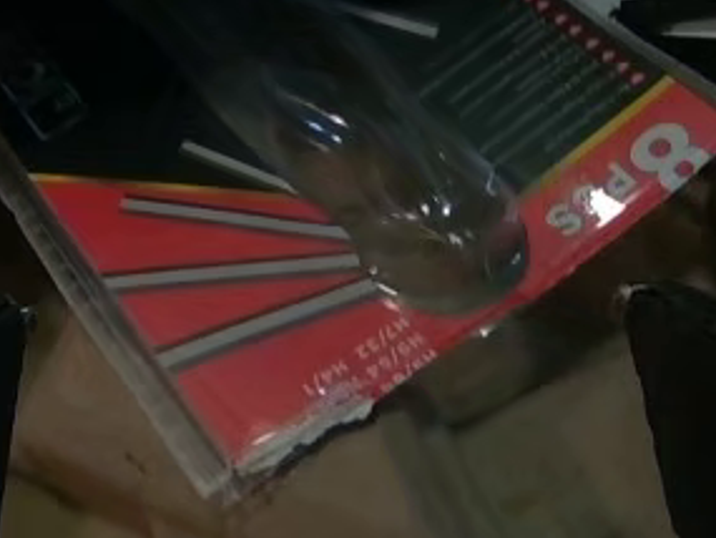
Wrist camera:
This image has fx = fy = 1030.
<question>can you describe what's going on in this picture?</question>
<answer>a red and black retail package with a clear plastic blister sits at an angle between two dark gripper fingers. the card shows grey rods and upside-down printing, and its edge looks torn. the scene is dim, with a blurry brownish surface underneath.</answer>
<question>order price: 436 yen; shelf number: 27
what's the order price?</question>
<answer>436 yen</answer>
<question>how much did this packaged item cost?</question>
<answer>i can't tell the price from this photo.</answer>
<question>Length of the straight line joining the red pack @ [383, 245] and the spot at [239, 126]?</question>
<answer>about 0.03 meters</answer>
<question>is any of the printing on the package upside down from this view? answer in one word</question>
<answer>yes</answer>
